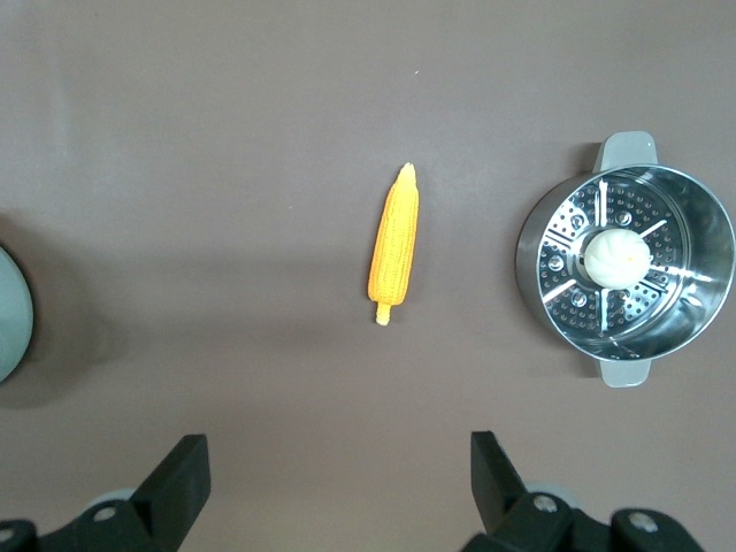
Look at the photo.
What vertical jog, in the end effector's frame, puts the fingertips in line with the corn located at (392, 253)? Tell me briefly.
It's 4.4 centimeters up in the gripper's frame.
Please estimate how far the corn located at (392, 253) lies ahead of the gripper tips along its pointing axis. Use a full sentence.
The forward distance from the fingertips along the gripper's axis to the corn located at (392, 253) is 39.9 centimeters.
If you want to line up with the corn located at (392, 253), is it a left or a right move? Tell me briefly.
The corn located at (392, 253) lies to the gripper's right.
